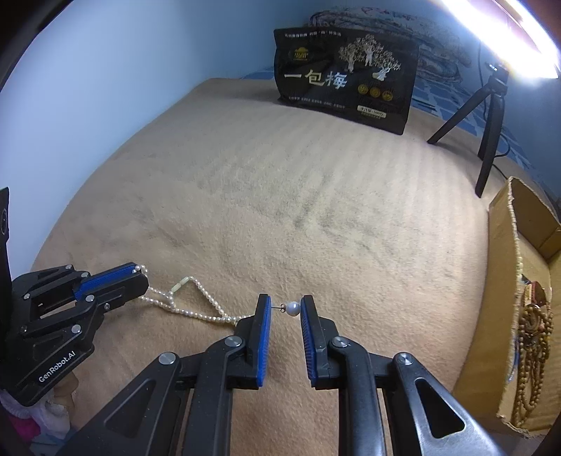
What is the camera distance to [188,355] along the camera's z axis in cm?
14.0

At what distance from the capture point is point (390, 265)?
165 millimetres

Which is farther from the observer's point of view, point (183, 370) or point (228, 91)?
point (228, 91)

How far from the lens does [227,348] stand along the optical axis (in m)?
0.076

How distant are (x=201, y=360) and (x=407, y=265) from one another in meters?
0.169

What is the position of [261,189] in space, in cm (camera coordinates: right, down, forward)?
(-2.2, -5.8, 22.3)

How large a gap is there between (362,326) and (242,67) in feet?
2.589

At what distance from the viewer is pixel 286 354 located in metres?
0.137

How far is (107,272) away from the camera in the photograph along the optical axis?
12.2cm

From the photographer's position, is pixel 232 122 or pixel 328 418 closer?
pixel 328 418

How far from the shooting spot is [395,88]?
225mm

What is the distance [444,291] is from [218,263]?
20.1 centimetres

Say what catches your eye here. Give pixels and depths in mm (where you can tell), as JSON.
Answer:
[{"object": "blanket", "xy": [280, 210], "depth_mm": 206}, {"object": "pearl necklace", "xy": [196, 308]}, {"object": "pearl earring", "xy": [292, 308], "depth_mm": 124}]

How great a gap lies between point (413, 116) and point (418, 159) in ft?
0.532

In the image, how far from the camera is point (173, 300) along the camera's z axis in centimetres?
16.6

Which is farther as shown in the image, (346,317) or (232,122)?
(232,122)

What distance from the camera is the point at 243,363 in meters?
0.072

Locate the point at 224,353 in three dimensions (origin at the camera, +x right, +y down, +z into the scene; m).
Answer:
(-0.022, 0.042, 0.072)
